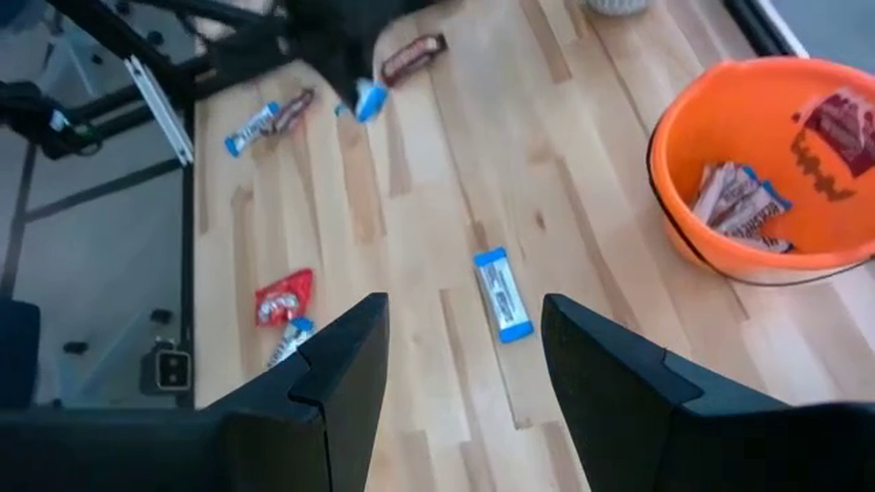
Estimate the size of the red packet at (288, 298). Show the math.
Real size ≈ 6.9 cm
Edges: (256, 314), (311, 288)
Apparent size = √((311 − 256)² + (314 − 288)²) = 61 px
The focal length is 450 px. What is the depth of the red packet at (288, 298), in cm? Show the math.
Distance = focal length × real size ÷ apparent size = 450 × 6.9 ÷ 61 = 50.9 cm
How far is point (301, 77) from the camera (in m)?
0.659
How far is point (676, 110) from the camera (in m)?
0.344
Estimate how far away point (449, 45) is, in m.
0.602
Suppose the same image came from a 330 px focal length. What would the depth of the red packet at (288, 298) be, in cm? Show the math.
Distance = focal length × real size ÷ apparent size = 330 × 6.9 ÷ 61 = 37.3 cm
